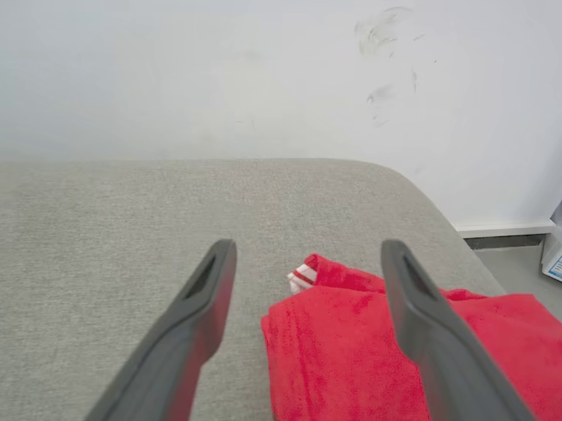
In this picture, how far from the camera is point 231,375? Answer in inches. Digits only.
8.2
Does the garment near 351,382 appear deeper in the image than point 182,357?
yep
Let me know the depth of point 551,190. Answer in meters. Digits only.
0.772
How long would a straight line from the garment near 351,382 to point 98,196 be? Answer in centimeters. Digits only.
27.3
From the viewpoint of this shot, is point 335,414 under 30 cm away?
yep
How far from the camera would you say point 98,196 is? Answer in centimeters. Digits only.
33.7
